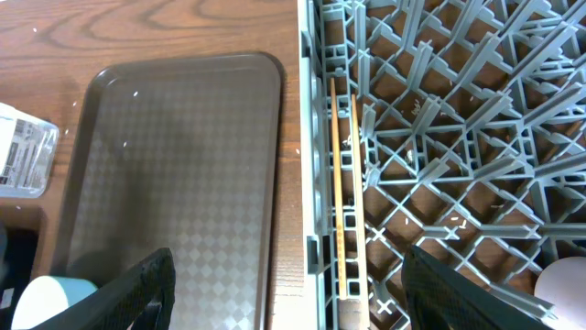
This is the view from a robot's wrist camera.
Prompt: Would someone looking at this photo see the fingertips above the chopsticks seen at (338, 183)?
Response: No.

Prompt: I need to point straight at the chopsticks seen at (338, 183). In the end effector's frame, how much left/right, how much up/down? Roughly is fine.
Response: Move 5 centimetres to the right and 8 centimetres down.

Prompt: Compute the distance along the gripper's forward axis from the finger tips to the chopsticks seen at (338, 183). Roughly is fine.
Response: Still 21 centimetres.

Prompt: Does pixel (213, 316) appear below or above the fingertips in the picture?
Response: In the picture, pixel (213, 316) is below the fingertips.

